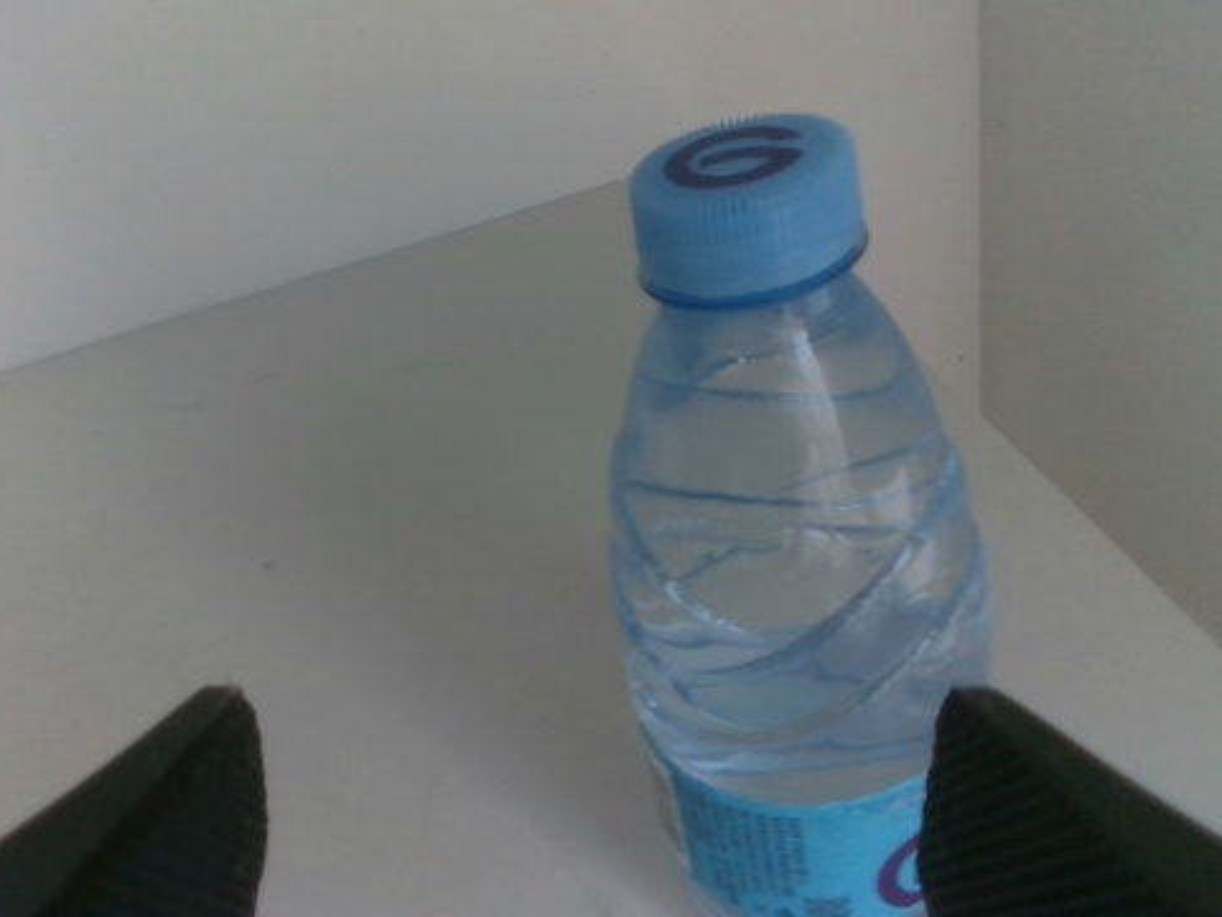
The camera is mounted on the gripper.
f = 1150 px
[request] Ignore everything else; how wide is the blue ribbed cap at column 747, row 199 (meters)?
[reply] 0.030
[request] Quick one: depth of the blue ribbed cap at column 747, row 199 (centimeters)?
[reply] 15.0
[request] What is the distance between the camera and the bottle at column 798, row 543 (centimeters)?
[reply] 17.0
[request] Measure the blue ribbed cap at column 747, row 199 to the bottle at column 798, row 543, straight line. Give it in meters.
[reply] 0.052
